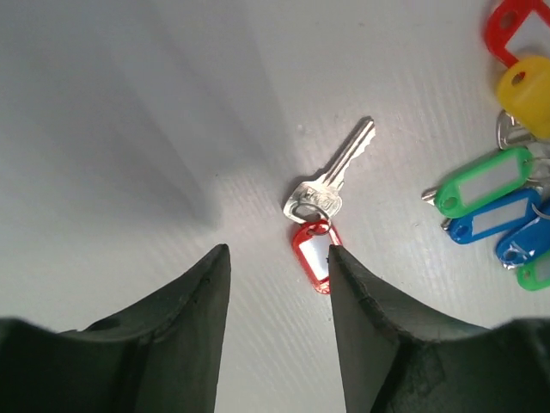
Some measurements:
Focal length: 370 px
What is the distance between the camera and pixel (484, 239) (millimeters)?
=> 197 millimeters
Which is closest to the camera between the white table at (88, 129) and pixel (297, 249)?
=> the white table at (88, 129)
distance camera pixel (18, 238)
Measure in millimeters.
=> 147 millimeters
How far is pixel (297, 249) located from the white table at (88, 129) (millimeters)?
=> 98 millimeters
